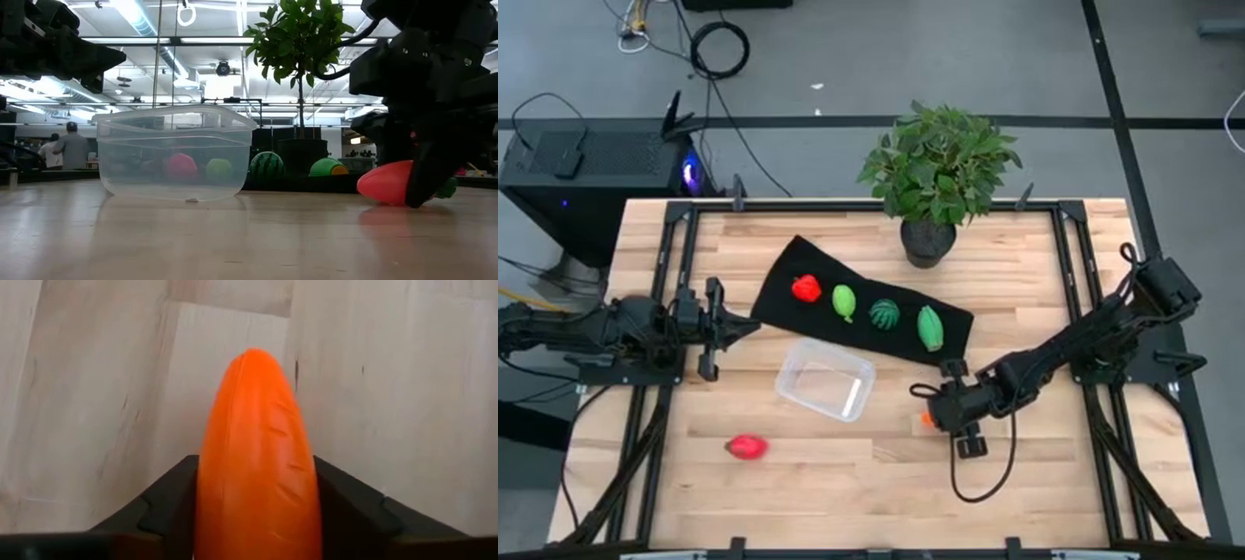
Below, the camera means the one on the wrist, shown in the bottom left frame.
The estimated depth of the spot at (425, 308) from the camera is 0.120 metres.
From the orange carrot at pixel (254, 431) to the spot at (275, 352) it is 0.039 metres.
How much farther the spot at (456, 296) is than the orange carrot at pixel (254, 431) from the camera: 0.033 metres.
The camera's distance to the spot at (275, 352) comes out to 0.114 metres.
